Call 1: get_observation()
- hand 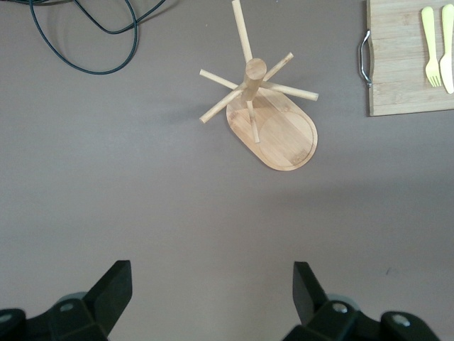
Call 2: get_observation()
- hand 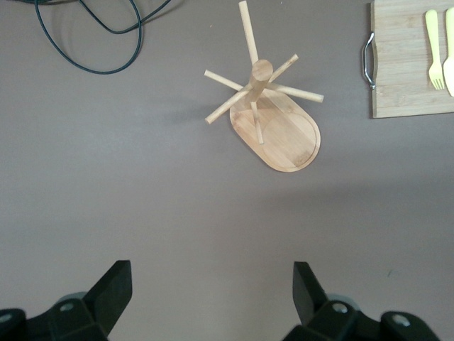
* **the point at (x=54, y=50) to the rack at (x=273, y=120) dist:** 500 mm
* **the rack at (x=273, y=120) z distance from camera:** 595 mm
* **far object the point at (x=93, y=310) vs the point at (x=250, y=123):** the point at (x=250, y=123)
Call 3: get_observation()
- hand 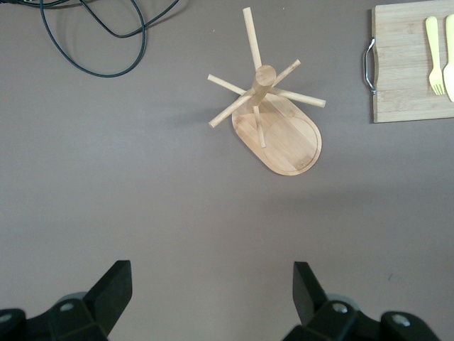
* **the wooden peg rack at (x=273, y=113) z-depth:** 597 mm
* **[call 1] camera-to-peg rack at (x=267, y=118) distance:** 593 mm
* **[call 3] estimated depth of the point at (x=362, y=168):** 616 mm
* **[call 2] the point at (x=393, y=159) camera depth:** 609 mm
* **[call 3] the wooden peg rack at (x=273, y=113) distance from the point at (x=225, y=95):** 113 mm
